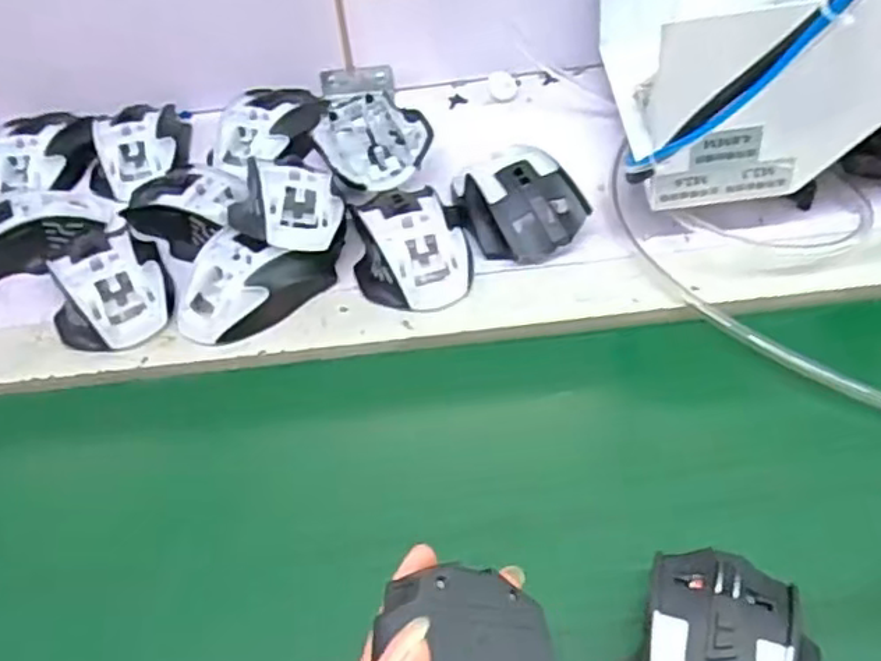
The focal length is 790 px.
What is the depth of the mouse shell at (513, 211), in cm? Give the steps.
Opposite edges: (488, 158), (550, 257)
Real size ~ 7.7 cm
Size in pixels = sqrt((550 - 488)**2 + (257 - 158)**2) = 117 px
Depth = focal length * real size / size in pixels = 790 * 7.7 / 117 = 52.0 cm
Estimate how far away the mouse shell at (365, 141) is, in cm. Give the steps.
Opposite edges: (312, 135), (433, 135)
Real size ~ 8.9 cm
Size in pixels = 433 - 312 = 121 px
Depth = focal length * real size / size in pixels = 790 * 8.9 / 121 = 58.1 cm
